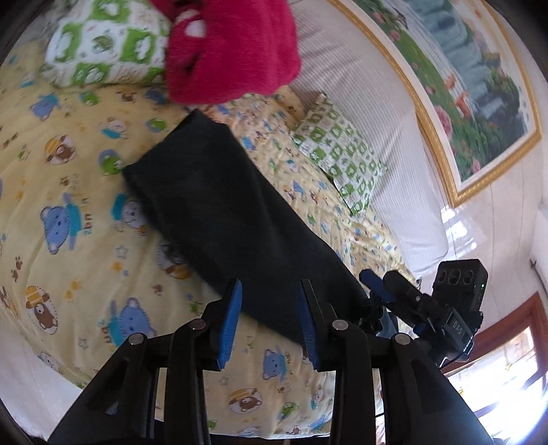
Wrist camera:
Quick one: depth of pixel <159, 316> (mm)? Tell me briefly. The range from the camera to pixel <159, 316> is 117 mm.
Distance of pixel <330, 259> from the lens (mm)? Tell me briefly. From the lens, pixel <330, 259> is about 291 mm away.
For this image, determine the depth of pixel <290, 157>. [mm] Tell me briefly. The distance between the lens and pixel <290, 157> is 436 mm.
